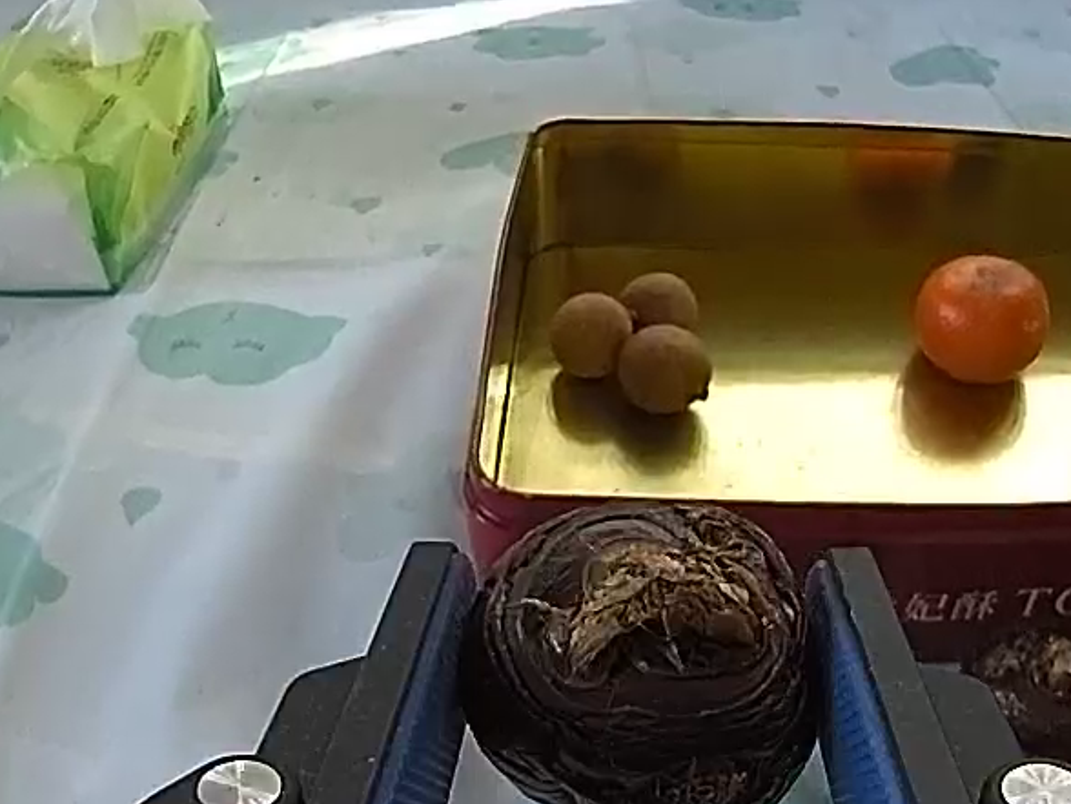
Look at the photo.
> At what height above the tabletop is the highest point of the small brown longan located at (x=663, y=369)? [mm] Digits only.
22
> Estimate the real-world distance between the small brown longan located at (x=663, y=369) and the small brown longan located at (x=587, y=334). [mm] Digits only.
25
